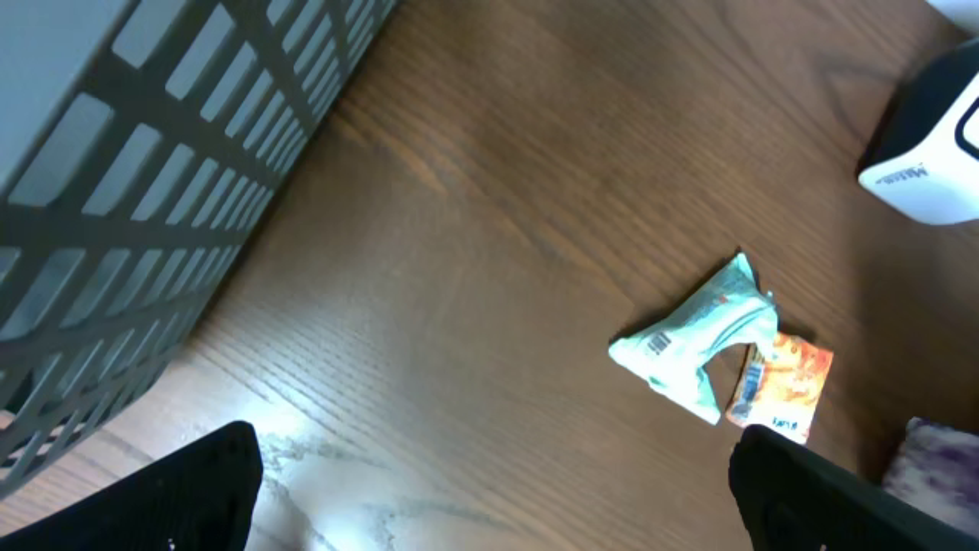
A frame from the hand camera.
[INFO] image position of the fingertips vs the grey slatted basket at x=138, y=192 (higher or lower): lower
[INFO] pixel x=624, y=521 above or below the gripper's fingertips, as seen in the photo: below
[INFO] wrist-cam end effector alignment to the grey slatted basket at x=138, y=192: 10.6 cm left and 3.0 cm up
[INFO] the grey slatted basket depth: 14.8 cm
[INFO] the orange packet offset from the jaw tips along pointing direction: 22.0 cm
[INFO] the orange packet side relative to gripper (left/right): right
